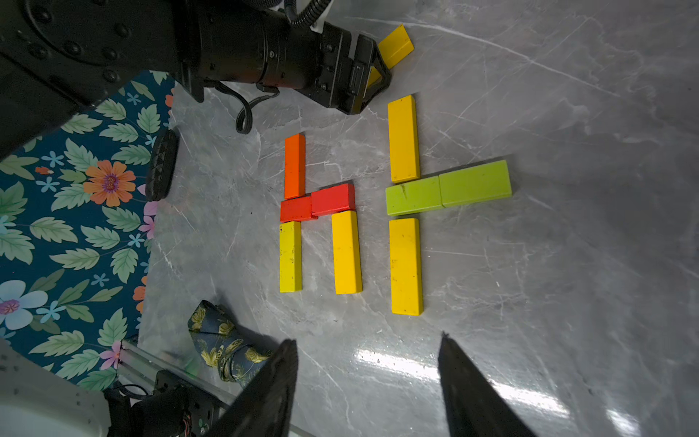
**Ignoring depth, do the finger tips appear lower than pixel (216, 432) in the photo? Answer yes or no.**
no

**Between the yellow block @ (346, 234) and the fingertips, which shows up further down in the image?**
the fingertips

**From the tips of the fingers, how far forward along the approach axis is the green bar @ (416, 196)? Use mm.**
174

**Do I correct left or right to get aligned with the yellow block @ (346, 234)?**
left

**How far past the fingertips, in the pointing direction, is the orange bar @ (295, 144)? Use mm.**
301

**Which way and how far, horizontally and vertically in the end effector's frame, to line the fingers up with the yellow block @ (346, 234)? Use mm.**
18 to the left, 64 down

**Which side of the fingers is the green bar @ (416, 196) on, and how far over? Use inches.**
2.3 to the right

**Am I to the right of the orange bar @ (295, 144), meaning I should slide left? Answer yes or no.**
yes

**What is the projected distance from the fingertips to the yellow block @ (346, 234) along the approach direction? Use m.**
0.189

